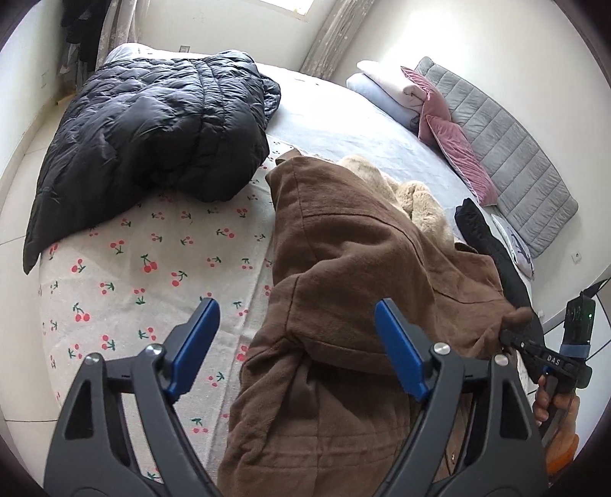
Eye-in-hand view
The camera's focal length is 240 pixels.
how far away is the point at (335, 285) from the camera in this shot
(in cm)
around 17.0 centimetres

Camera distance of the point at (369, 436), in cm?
around 13.6 centimetres

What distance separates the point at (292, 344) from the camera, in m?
around 0.162 metres

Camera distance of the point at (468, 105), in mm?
around 1302 millimetres

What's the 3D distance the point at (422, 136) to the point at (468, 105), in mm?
around 697 millimetres

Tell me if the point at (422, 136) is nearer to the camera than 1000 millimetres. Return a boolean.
false

